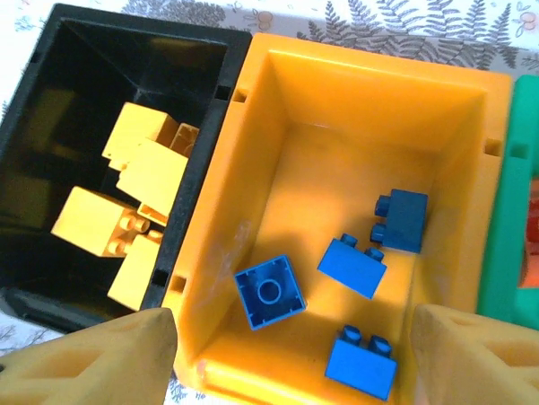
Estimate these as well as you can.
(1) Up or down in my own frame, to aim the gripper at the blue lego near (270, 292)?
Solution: Down
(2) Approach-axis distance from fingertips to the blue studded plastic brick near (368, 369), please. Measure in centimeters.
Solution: 4.7 centimeters
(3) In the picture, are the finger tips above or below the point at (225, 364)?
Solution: Above
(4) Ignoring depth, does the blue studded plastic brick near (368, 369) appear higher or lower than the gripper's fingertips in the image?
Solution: Lower
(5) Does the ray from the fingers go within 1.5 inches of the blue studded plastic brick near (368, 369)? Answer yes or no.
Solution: No
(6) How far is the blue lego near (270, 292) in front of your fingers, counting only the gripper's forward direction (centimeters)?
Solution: 8.4 centimeters
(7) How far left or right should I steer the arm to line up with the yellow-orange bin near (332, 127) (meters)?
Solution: Right 0.028 meters
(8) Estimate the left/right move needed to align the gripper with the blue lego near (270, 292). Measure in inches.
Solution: Left 0.4 inches
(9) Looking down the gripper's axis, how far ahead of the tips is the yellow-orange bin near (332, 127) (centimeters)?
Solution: 15.3 centimeters
